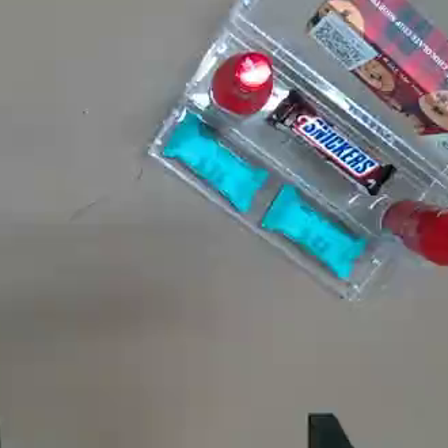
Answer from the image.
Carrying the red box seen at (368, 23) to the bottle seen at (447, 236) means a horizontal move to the right in the frame.
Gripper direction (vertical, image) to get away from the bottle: down.
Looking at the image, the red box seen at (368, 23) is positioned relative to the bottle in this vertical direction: up.
